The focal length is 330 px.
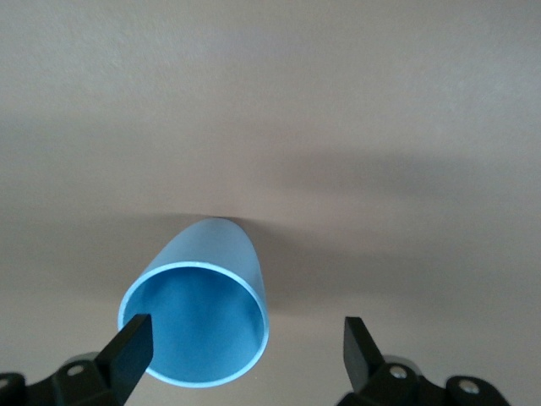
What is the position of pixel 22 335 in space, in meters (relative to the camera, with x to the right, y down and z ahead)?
(-0.225, 0.118, 0.292)

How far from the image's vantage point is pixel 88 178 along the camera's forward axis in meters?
0.251

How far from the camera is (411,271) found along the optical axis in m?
0.276

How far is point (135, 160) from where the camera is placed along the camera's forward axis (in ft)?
0.811

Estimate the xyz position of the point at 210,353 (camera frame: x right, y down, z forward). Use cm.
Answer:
(-3.8, 9.2, 20.0)

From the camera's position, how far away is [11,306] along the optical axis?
11.15 inches

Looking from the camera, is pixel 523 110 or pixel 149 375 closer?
pixel 523 110

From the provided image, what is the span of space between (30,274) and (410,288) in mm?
324

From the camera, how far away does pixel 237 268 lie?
0.171 meters

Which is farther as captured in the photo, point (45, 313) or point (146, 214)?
point (45, 313)

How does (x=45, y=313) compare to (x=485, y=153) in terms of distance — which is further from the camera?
(x=45, y=313)

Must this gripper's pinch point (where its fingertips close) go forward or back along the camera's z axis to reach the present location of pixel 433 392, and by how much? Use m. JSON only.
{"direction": "back", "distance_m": 0.064}

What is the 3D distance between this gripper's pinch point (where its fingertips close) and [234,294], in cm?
8.8

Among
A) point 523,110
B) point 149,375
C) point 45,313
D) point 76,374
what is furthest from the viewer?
point 149,375

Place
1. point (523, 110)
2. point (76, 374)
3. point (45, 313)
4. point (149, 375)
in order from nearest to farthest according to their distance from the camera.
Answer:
point (76, 374) → point (523, 110) → point (45, 313) → point (149, 375)

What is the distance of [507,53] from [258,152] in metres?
0.188

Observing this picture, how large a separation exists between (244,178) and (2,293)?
0.234m

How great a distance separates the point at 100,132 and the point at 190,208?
0.087 m

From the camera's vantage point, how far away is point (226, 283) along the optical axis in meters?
0.264

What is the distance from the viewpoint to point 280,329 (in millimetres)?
293

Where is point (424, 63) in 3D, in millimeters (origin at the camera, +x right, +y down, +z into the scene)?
(107, -99, 228)

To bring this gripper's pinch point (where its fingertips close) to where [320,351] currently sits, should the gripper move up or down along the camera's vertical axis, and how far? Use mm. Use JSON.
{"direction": "down", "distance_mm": 76}

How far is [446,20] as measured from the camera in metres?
0.220

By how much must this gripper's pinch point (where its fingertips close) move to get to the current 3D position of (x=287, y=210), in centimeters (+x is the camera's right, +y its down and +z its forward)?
(2.3, -5.5, 9.6)

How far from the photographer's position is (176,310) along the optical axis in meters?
0.225

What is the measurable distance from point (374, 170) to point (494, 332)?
0.637ft

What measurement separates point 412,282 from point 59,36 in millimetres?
327
